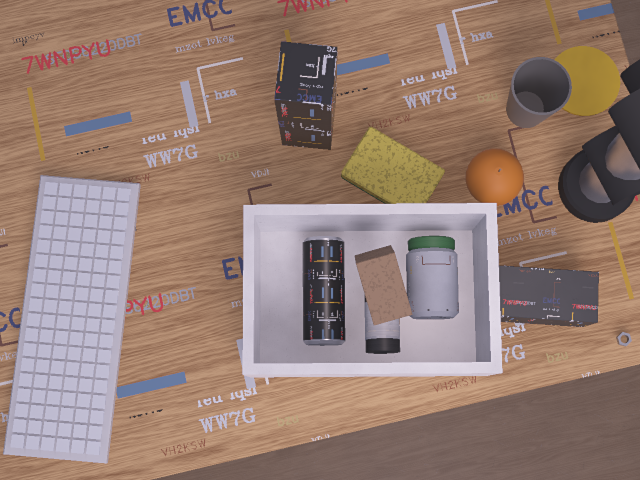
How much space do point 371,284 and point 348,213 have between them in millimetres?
96

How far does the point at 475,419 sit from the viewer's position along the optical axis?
2.201 meters

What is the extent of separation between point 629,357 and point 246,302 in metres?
0.498

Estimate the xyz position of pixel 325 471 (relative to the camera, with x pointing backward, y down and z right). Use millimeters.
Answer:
(-2185, 501, 12)

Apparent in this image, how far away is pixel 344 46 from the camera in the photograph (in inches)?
53.37

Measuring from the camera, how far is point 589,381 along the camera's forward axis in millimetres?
2212

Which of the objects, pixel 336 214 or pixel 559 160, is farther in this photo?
pixel 559 160

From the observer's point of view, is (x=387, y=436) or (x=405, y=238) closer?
(x=405, y=238)

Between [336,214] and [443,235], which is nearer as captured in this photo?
[336,214]

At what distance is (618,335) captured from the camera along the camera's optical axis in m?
1.286

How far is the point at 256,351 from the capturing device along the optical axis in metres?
1.220

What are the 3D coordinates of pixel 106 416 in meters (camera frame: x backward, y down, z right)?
(-1.265, 0.221, -0.267)

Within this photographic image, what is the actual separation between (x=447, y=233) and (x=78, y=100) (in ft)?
1.705

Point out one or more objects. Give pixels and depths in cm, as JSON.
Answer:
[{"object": "jar", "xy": [432, 277], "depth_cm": 123.7}, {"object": "coaster", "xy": [589, 80], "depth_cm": 134.2}]

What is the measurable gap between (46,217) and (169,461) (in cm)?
35.0

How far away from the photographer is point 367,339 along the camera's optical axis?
1.241 metres

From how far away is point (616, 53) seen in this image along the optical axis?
1.351 metres

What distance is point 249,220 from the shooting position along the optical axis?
47.10 inches
